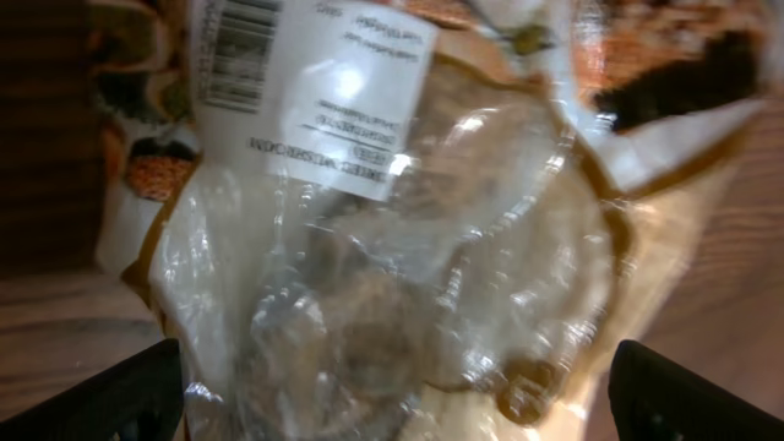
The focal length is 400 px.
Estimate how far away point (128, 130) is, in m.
0.095
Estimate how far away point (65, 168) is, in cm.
9.2
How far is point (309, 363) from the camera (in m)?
0.131
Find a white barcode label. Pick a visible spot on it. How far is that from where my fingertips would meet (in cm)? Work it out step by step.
Where the fingertips would meet: at (390, 362), depth: about 9.5 cm
White barcode label: at (238, 72), depth: about 9.7 cm
Ahead = object depth - fingertip depth = 9.7 - 9.5 = 0.2 cm
Right of the fingertips: about -3.7 cm
Down from the fingertips: about -7.0 cm
Distance = sqrt(ahead^2 + right^2 + down^2) = sqrt(0.2^2 + (-3.7)^2 + (-7.0)^2) = 7.9 cm
